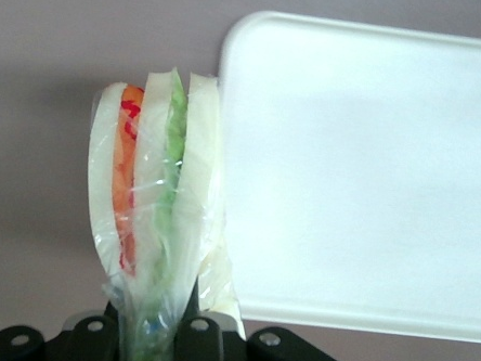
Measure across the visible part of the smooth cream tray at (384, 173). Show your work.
Physical span ≈ 27.5 cm
Opposite edges: (364, 330), (395, 29)
Span in pixels = sqrt((395 - 364)^2 + (330 - 29)^2) = 303 px
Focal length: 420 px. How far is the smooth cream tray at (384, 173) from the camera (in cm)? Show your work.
Depth = focal length * physical span / span in pixels = 420 * 27.5 / 303 = 38.1 cm
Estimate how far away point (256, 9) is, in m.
0.323
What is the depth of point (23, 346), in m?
0.106
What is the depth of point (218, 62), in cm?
33.4
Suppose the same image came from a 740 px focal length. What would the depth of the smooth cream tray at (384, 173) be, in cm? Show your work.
Depth = focal length * physical span / span in pixels = 740 * 27.5 / 303 = 67.2 cm
